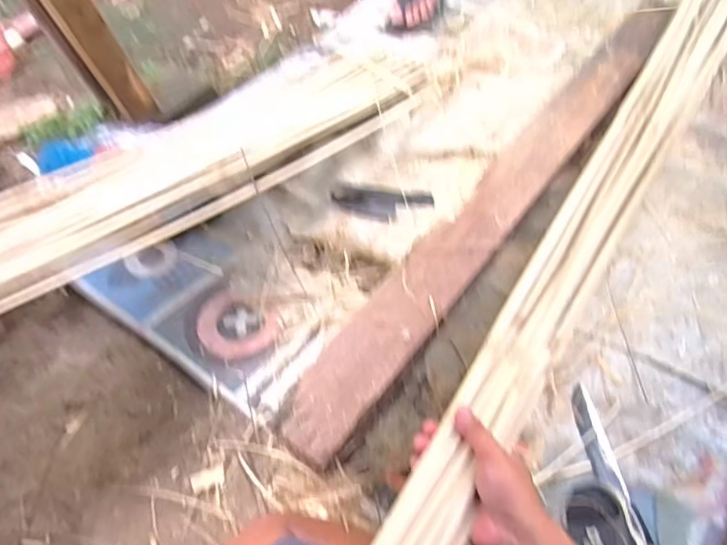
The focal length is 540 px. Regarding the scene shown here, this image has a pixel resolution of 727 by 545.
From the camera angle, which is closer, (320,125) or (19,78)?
(320,125)

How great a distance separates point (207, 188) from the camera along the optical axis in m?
0.959

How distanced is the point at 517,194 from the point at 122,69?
2.702 ft

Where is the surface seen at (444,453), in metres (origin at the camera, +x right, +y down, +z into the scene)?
(0.077, 0.170, 0.501)

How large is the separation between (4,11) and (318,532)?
209.2cm

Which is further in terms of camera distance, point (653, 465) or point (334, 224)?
point (334, 224)

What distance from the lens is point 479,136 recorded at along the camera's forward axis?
118.2 centimetres

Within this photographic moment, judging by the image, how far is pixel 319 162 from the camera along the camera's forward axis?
3.747 feet

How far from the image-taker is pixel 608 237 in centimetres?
70.3

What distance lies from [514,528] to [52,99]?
1.432m

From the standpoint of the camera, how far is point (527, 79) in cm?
123.8

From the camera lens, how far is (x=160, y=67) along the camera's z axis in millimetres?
1372

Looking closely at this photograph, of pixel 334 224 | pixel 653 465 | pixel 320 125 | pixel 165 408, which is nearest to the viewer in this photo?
pixel 653 465

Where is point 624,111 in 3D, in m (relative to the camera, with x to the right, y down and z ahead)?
(0.436, -0.269, 0.861)

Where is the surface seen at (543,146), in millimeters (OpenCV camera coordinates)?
(327, -229, 952)

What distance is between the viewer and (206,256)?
3.450 ft

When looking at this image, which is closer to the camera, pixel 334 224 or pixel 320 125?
pixel 334 224

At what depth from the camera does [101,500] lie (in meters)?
0.817

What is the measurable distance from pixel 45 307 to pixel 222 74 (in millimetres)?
695

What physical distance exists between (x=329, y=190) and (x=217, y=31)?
73.5 cm

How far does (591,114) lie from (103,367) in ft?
3.191

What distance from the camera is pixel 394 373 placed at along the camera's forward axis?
2.365 feet

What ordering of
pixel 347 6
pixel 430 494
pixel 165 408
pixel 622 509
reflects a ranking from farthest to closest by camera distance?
pixel 347 6, pixel 165 408, pixel 622 509, pixel 430 494
